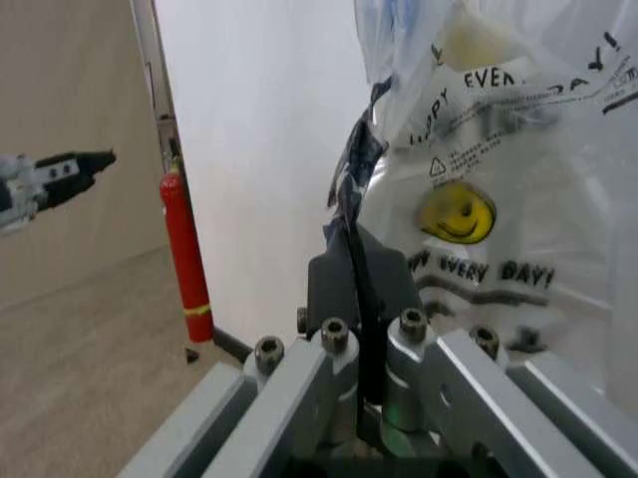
Range to point [541, 131]? I need it in centimetres. Number only.
Answer: 31.5
Report the depth value at point [469, 358]. I need it in centimetres. Number only.
Answer: 7.1
what is distance between point [541, 131] and point [449, 150]
I need it in centimetres. Number only.
Answer: 10.8
